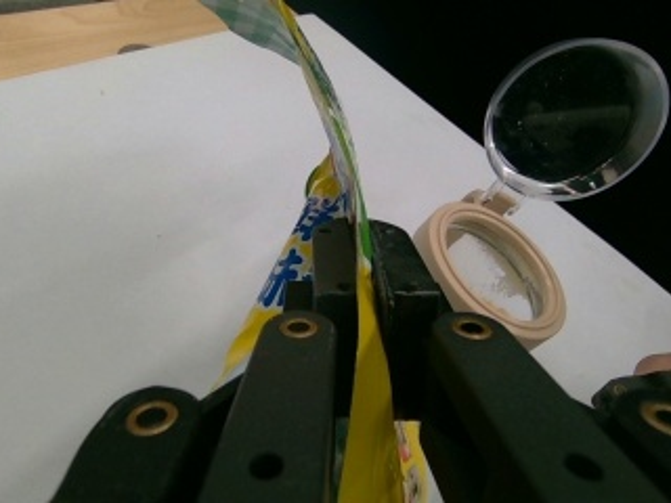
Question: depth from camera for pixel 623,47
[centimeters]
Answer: 20.6 cm

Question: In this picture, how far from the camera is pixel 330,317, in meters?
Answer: 0.084 m

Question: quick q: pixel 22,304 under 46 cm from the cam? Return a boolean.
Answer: True

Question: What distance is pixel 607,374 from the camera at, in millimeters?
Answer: 362 mm

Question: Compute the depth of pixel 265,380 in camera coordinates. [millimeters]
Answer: 63 mm

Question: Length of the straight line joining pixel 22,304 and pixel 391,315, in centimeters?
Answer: 19.6 cm

